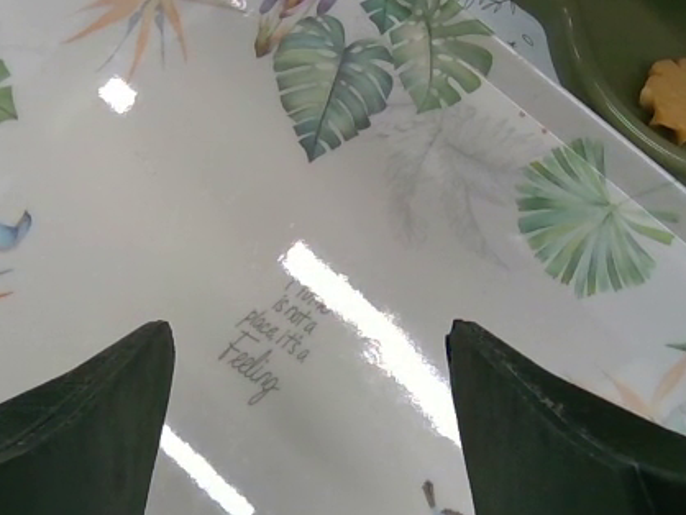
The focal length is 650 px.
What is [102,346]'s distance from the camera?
26.7 centimetres

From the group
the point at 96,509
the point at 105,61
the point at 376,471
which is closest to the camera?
the point at 96,509

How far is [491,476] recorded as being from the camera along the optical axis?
0.116 metres

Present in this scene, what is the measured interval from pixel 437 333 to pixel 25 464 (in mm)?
218

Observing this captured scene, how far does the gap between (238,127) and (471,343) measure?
0.187 metres

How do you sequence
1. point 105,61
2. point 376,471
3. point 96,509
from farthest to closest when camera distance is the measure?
point 105,61 → point 376,471 → point 96,509

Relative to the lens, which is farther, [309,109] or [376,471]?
[309,109]

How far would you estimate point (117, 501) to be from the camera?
0.107 meters

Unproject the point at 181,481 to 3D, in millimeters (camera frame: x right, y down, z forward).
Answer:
(-66, 92, 261)

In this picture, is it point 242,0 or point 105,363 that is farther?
point 242,0

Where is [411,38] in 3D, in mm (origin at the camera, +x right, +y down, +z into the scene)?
(31, -102, 300)

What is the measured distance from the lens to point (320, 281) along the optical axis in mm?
277

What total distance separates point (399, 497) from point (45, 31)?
0.853ft

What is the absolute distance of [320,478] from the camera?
0.265 m

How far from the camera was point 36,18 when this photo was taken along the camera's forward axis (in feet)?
0.954

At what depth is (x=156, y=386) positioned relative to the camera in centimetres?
13.5

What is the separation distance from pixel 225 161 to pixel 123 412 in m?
0.187

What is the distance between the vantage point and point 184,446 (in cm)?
26.3

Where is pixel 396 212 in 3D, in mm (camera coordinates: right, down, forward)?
(23, -20, 285)

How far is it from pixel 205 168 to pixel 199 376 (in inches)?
3.56

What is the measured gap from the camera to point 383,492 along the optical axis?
265 mm

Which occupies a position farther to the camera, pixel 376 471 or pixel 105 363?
pixel 376 471

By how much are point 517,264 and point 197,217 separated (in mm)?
141
